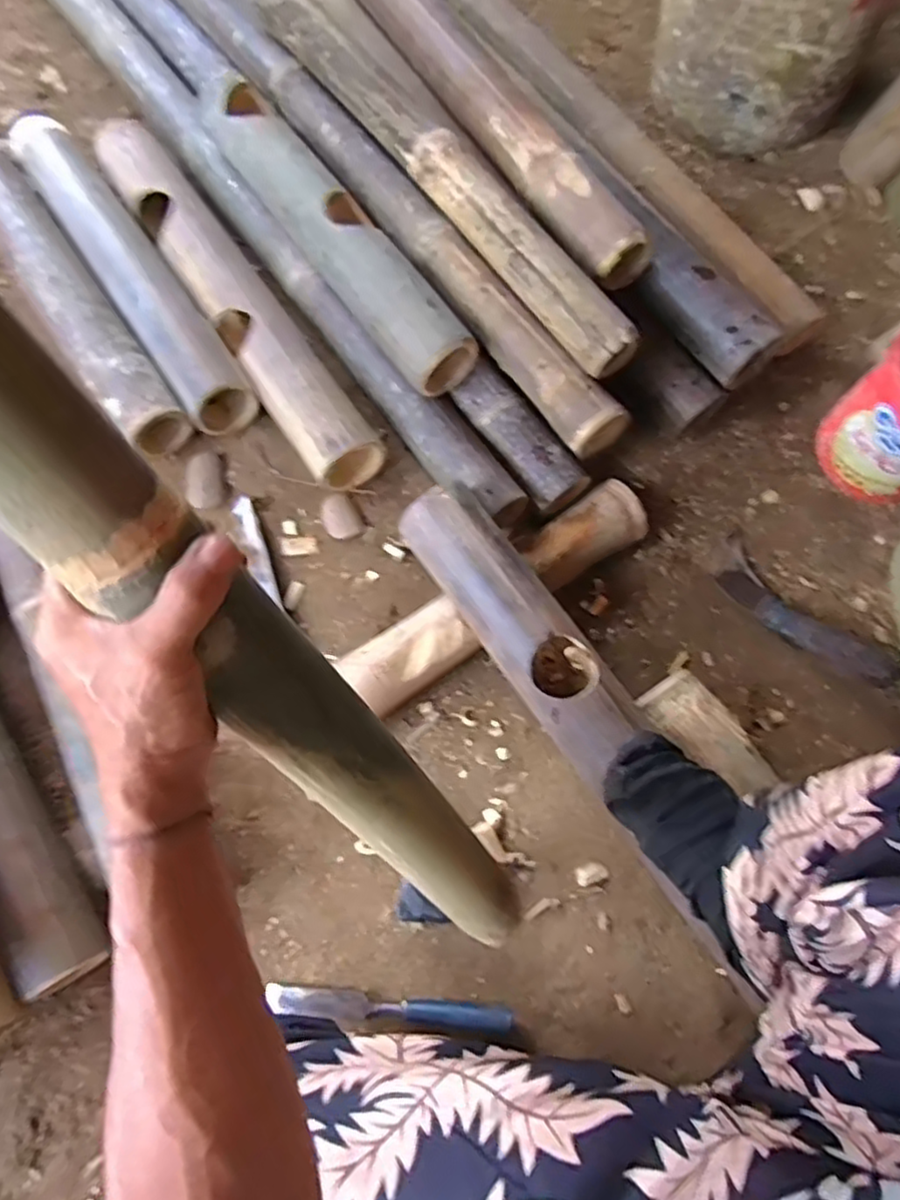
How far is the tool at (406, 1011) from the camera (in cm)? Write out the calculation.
Edge pixels: (266, 1001), (516, 1023)
Physical size parallel to the image plane ~ 23.4 cm
Apparent size = sqrt((516 - 266)**2 + (1023 - 1001)**2) = 251 px
Focal length ~ 690 px
Distance from the camera = focal length * physical size / apparent size = 690 * 23.4 / 251 = 64.3 cm
